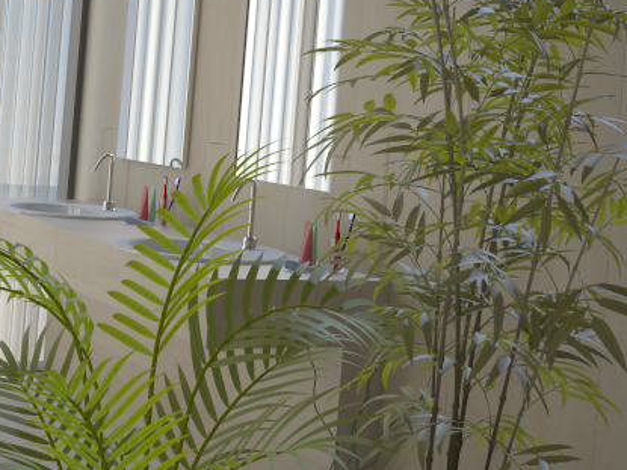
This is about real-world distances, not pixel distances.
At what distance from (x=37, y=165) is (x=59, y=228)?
1.38 meters

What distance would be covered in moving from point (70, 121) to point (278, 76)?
1.73m

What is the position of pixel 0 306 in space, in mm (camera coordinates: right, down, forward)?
(-1322, 297, 5689)

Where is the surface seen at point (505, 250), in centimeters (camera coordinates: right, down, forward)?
(33, 2, 230)

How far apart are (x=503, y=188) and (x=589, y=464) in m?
0.80

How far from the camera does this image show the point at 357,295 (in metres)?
3.56

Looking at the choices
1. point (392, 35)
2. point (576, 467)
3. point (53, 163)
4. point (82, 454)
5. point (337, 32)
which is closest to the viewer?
point (82, 454)

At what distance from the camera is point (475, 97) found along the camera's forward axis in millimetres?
2245

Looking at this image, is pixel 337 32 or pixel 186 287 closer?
pixel 186 287

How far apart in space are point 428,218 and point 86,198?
2.58 metres

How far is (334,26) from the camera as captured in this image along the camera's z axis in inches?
154

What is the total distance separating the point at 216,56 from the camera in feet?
15.2

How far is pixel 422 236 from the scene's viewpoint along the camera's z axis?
90.8 inches

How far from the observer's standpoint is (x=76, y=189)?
19.1 ft

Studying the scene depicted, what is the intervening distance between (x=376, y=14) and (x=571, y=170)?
68.6 inches

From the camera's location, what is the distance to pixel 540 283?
3.07 metres

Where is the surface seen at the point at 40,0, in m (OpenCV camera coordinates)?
(-1.16, -0.99, 5.61)

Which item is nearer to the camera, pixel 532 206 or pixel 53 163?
pixel 532 206

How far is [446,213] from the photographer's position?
3393 millimetres

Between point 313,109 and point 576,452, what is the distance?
1.47 m

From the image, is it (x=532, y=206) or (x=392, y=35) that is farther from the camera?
(x=392, y=35)

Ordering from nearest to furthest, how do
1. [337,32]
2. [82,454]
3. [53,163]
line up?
[82,454], [337,32], [53,163]

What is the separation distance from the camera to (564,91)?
300 cm
